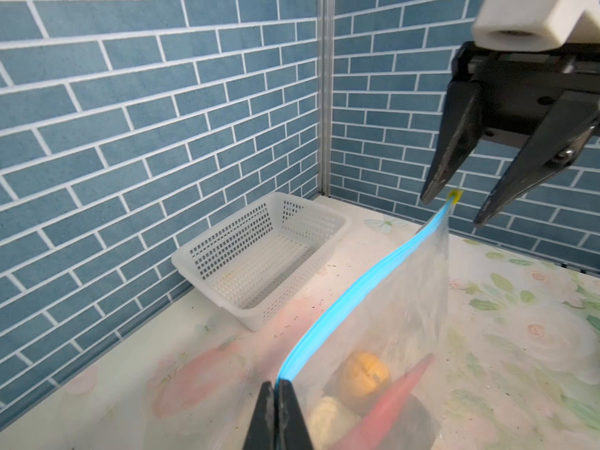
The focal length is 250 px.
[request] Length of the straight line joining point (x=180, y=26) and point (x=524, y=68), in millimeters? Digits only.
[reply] 496
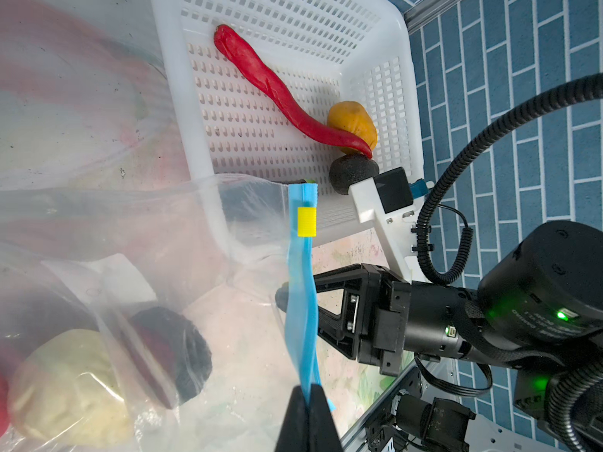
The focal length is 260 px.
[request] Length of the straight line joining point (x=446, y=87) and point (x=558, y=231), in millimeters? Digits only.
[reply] 612
